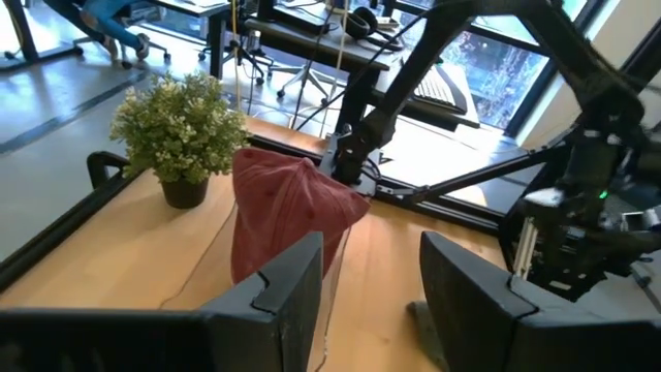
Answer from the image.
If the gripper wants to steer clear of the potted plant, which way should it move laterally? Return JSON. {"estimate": "right"}
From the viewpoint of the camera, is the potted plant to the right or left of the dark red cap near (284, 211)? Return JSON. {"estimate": "left"}
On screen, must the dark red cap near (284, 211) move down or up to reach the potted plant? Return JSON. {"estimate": "up"}
